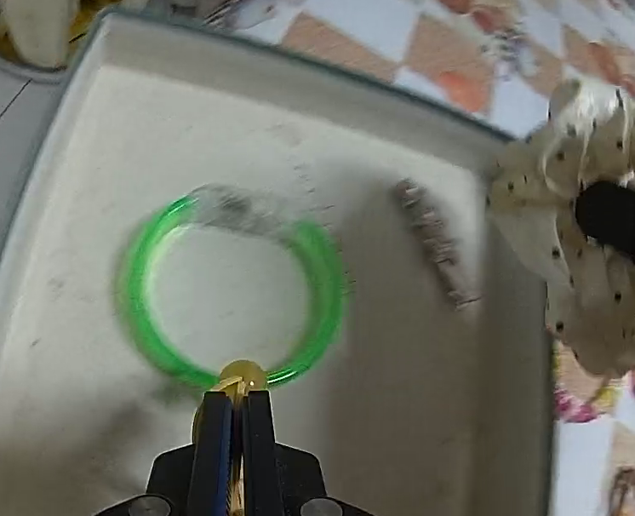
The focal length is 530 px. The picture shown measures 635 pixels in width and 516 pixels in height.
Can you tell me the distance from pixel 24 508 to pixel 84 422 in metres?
0.04

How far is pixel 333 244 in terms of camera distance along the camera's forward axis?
21.7 centimetres

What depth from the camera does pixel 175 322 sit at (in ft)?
0.59

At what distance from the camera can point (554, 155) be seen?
0.14 metres

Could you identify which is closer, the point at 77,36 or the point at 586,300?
the point at 586,300

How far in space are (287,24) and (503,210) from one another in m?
0.18

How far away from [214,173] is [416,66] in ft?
0.49

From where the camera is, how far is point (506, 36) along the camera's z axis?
347 mm

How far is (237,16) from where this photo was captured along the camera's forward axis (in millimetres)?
264

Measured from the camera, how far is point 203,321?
0.607 ft

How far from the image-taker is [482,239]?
252 millimetres

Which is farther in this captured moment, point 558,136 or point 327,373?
point 327,373

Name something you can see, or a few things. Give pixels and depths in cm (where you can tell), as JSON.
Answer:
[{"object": "pale hair clip", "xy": [433, 244], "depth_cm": 23.2}, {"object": "green bangle", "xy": [233, 286]}, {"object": "small yellow trinket", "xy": [244, 374], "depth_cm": 13.6}]

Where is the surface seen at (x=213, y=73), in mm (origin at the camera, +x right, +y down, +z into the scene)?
(-44, -81, 218)

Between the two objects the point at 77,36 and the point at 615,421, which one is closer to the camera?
the point at 615,421

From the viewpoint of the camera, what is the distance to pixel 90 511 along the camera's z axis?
0.486 ft

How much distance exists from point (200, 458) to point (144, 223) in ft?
0.40

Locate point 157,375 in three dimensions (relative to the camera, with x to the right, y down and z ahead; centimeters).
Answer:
(-5.5, 4.1, 17.3)
